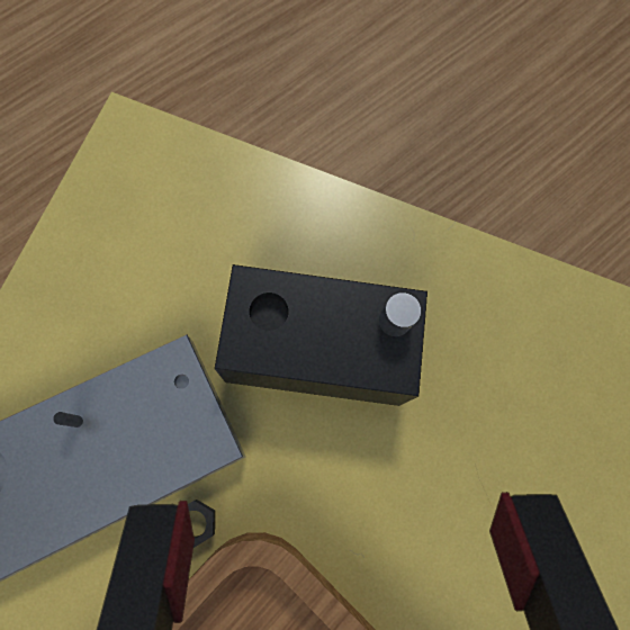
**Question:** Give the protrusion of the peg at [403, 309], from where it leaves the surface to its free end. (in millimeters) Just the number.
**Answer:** 17

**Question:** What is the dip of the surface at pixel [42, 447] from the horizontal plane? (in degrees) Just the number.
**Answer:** 0

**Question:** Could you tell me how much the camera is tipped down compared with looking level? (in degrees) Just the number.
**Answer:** 75

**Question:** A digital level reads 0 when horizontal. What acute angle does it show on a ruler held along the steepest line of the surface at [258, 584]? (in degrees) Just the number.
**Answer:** 0

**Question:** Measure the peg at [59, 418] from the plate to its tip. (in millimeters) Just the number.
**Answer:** 18

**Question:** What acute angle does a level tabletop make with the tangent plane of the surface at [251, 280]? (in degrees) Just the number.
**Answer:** 0

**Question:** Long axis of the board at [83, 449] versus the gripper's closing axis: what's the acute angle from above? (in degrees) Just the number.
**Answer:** 25

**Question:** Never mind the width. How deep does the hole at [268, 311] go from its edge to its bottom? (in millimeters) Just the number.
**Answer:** 8

